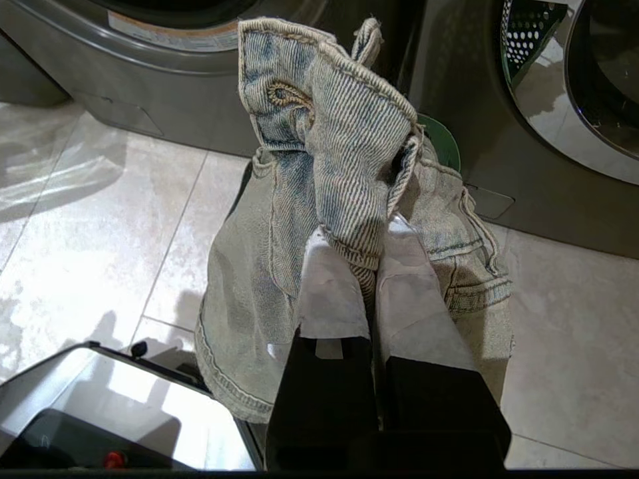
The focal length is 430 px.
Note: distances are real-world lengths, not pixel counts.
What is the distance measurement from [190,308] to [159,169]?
11.90 inches

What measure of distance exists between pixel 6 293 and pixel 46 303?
8.1cm

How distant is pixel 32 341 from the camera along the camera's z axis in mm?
809

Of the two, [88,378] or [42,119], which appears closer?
[88,378]

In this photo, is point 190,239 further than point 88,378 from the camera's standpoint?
Yes

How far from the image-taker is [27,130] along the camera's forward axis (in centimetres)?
92.6

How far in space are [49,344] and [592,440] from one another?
3.439 feet

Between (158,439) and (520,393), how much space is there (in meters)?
0.658

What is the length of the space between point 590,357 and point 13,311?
1131 millimetres

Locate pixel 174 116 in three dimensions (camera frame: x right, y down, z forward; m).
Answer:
(-0.262, -0.224, 0.783)

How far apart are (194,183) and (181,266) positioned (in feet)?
0.580

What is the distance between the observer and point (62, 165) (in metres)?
0.908

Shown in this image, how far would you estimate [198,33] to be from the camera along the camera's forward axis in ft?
1.928

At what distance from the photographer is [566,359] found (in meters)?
0.845

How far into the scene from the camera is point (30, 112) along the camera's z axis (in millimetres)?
934

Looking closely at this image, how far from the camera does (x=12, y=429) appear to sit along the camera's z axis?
56.0cm

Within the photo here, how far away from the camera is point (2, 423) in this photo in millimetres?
561

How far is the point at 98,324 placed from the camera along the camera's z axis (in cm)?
82.4

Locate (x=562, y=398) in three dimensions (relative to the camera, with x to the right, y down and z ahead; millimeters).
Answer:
(476, 312, 828)

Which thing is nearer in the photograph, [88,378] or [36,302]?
[88,378]

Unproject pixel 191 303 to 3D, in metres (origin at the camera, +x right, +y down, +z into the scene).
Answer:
(-0.250, 0.124, 0.845)
